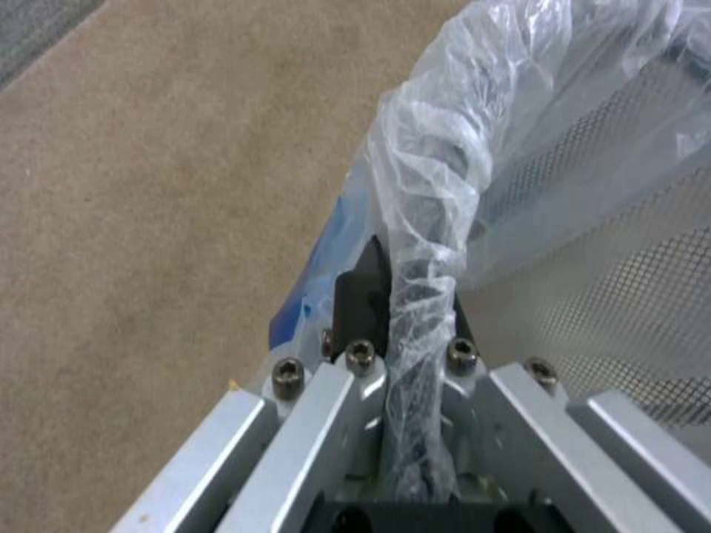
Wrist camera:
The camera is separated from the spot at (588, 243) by 19.4 cm.
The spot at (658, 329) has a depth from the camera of 18.5 cm.
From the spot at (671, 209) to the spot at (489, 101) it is 11.7 cm.
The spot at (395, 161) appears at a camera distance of 11.5 cm.
